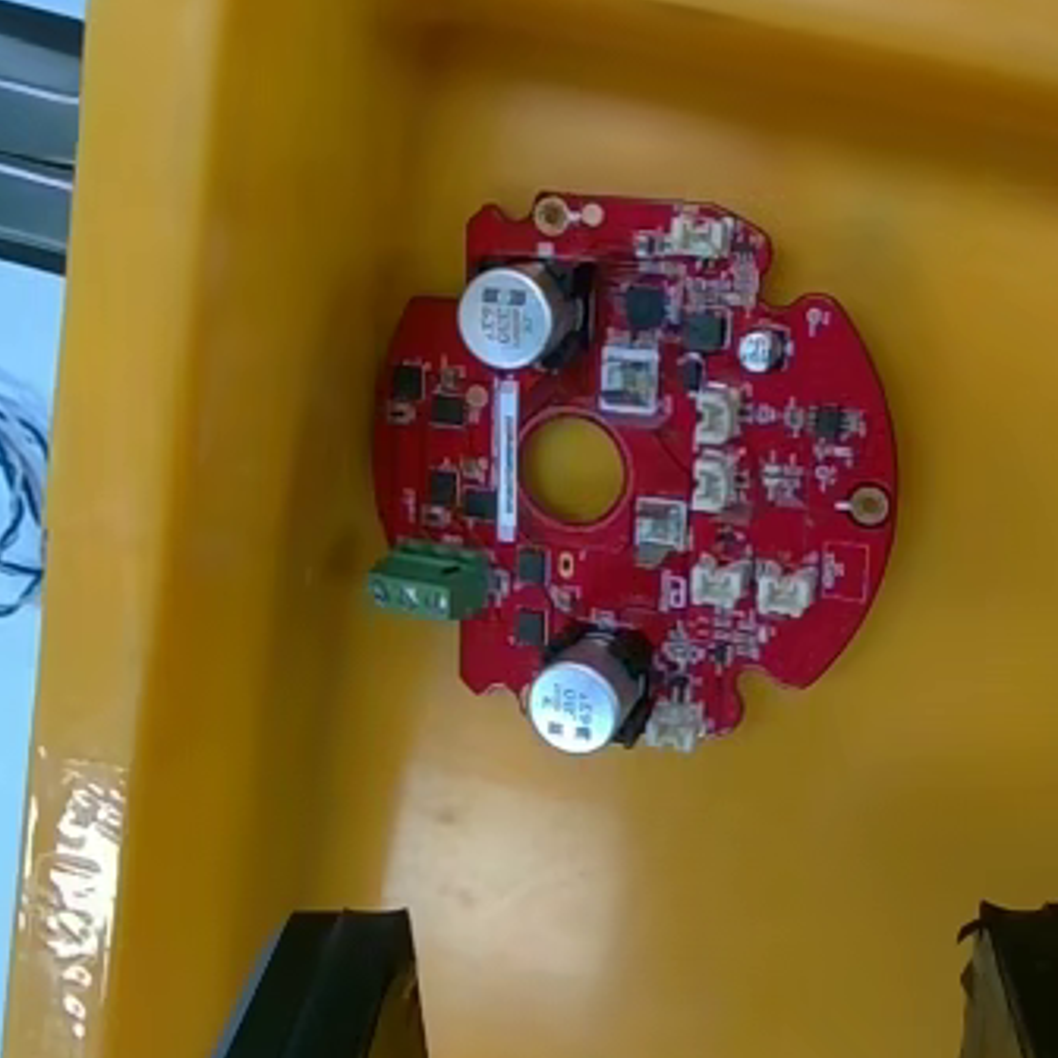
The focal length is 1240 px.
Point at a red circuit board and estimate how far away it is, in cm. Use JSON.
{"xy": [779, 524], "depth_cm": 20.2}
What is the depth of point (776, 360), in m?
0.196
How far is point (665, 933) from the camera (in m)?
0.232
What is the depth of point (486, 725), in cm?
22.7
